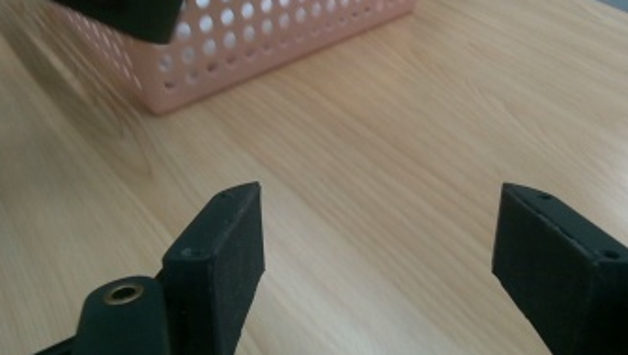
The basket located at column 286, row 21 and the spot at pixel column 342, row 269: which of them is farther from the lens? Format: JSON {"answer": "basket located at column 286, row 21"}
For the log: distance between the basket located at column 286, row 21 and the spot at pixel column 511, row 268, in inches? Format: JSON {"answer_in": 9.9}
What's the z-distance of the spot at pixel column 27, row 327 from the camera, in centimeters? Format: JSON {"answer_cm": 18.1}
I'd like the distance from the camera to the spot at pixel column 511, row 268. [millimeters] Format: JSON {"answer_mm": 92}
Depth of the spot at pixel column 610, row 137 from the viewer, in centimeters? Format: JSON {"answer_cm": 28.1}
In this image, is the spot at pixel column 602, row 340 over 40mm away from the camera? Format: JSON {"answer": true}
